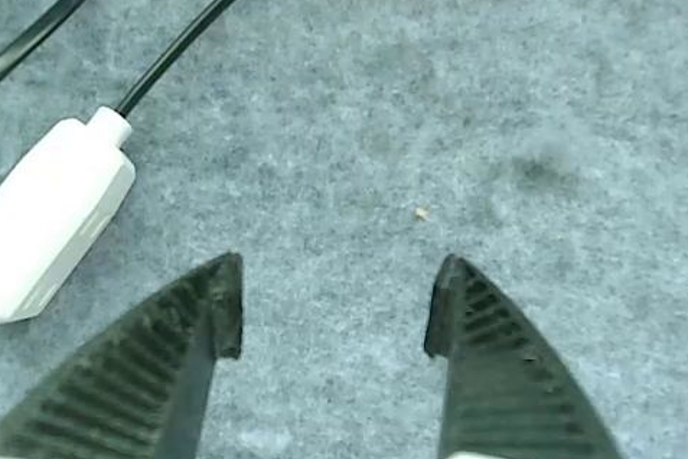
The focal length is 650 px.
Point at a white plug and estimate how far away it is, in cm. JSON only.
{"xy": [33, 230], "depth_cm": 15.1}
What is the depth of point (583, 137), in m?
0.19
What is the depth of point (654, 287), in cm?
18.2
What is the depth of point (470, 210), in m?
0.18
